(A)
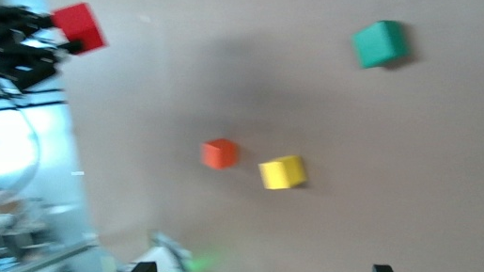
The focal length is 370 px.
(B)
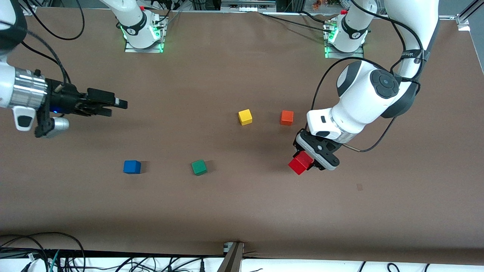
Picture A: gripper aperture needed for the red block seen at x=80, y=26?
approx. 4.9 centimeters
